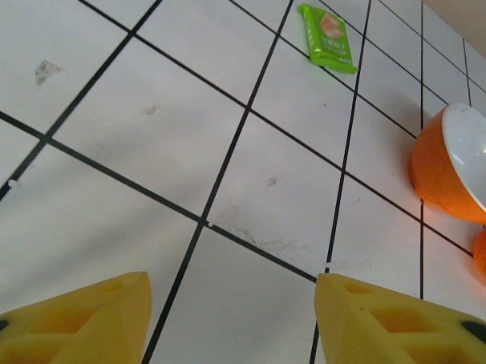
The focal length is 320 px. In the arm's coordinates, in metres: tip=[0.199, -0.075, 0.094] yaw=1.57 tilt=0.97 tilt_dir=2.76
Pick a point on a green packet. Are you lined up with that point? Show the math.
Green packet: pixel (328, 42)
Where the gripper would land if lowered vertically: (150, 298)
Gap right in the picture ≈ 0.145 m
Gap up in the picture ≈ 0.231 m
Picture right, in the arm's axes = (cos(yaw), sin(yaw)) = (cos(1.57), sin(1.57)) = (0.001, 1.000)
Picture up, in the arm's axes = (-sin(yaw), cos(yaw)) = (-1.000, 0.001)
Move = gap right × picture right + gap up × picture up = 0.145 × (0.001, 1.000) + 0.231 × (-1.000, 0.001) = (-0.231, 0.145) m
Goal = tip + move = (0.199, -0.075) + (-0.231, 0.145) = (-0.032, 0.070) m
Distance to move = √((-0.231)² + 0.145²) = 0.273 m
Lined up (within 0.02 m)? 0.273 ≥ 0.02, so no
